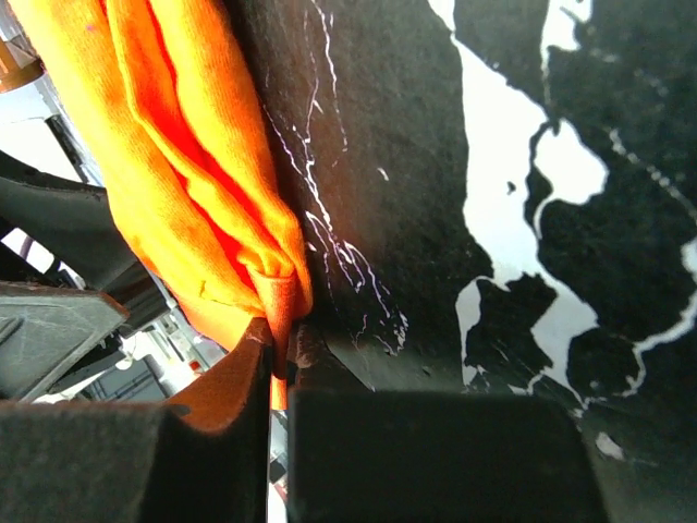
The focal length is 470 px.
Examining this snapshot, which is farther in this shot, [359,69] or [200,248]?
[200,248]

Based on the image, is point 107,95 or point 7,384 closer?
point 107,95

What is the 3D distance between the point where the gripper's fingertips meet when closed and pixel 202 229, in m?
0.051

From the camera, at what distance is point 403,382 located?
0.118 m

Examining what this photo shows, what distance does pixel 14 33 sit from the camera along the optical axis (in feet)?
1.045

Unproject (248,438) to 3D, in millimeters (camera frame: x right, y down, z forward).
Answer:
(-14, 25, 66)

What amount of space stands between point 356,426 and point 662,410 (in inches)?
1.78

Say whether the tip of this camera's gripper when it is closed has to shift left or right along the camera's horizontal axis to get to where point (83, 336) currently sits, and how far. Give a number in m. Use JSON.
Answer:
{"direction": "left", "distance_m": 0.073}

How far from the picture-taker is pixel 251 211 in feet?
0.344

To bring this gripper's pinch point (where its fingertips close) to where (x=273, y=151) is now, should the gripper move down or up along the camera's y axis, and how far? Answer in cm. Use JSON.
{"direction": "up", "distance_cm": 4.3}

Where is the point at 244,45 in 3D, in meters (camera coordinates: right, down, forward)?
(-0.020, -0.041, 0.087)

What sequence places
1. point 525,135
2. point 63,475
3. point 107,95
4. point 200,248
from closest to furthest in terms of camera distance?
point 63,475
point 525,135
point 107,95
point 200,248

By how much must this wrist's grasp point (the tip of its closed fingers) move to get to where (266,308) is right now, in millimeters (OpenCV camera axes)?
(-1, -7, -26)

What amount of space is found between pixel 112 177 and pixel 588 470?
0.105m

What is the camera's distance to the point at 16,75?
0.320 metres

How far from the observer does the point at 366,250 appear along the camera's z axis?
95 millimetres

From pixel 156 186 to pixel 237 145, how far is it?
0.070ft

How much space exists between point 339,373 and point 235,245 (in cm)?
4.0

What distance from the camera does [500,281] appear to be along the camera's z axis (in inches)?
2.70

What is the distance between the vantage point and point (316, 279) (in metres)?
0.126

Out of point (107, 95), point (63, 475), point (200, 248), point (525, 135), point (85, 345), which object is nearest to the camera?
point (63, 475)

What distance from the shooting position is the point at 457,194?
65 mm

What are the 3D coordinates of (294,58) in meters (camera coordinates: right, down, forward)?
(-0.009, -0.033, 0.077)

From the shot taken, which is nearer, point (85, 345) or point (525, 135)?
point (525, 135)

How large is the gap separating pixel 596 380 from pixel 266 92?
74 millimetres

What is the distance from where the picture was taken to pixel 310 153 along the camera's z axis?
91 millimetres

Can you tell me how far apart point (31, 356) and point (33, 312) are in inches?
0.81
